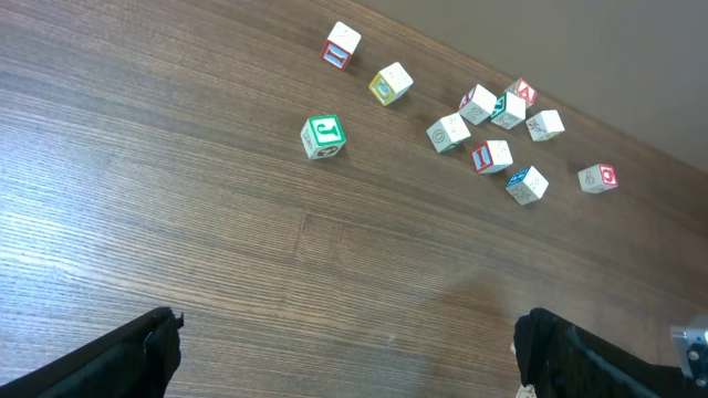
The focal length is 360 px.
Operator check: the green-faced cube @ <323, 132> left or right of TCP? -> Left, judging by the image.
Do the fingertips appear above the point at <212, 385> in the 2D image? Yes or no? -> Yes.
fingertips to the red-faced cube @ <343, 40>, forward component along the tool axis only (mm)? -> About 337 millimeters, forward only.
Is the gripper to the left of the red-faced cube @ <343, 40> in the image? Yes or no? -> No
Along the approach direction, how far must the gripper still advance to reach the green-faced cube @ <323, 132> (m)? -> 0.252 meters in the pointing direction.
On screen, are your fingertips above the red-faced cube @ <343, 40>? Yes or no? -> No.
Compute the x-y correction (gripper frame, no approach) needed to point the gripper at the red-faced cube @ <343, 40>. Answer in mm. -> It's 12 millimeters to the left and 57 millimeters up in the gripper's frame.
